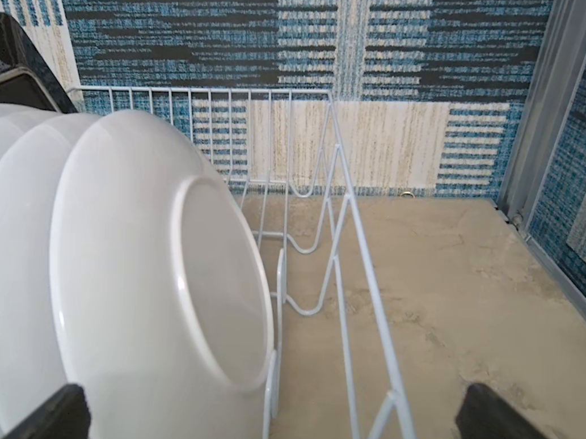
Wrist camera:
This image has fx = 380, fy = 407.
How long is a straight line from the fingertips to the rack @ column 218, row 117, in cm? I'd put it at 43.9 cm.
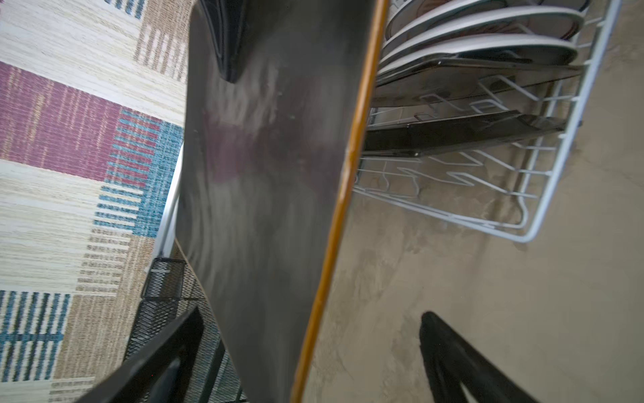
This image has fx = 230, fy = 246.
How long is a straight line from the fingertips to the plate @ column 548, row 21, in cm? I'd put it at 28.2 cm.
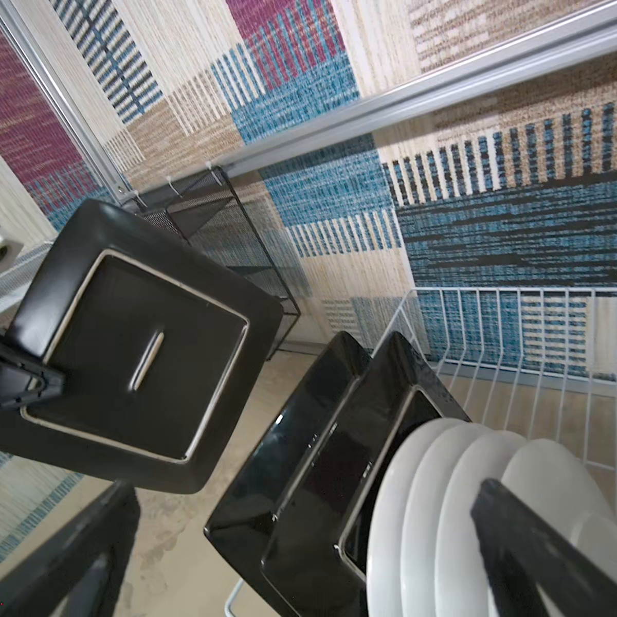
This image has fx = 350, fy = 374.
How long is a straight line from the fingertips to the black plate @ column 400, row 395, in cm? I'd put it at 21.9 cm.
